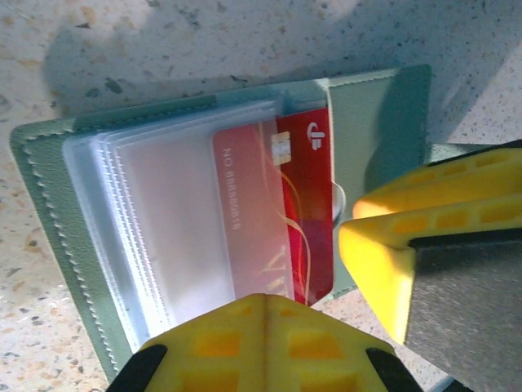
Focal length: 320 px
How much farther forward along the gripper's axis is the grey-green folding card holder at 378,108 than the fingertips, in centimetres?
6.8 cm
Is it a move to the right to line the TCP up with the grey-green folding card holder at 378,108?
yes
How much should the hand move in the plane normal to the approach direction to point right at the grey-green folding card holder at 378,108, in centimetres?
right by 4.7 cm, up by 4.5 cm
